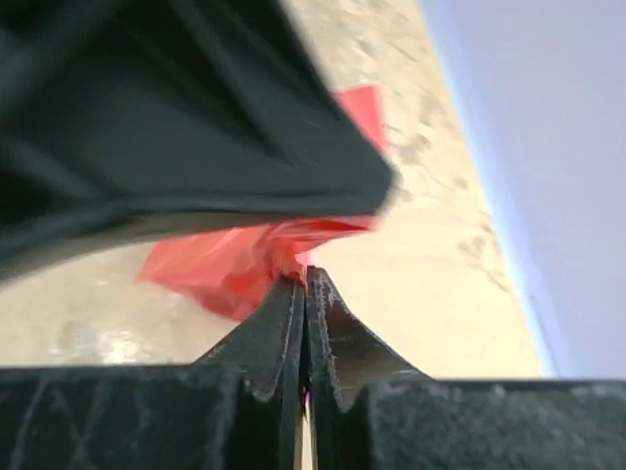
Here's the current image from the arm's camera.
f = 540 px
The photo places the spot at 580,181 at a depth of 53.7 cm.
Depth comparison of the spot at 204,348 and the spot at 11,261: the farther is the spot at 204,348.
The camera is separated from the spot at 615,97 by 48.9 cm.
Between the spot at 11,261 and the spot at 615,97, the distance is 54.5 cm.
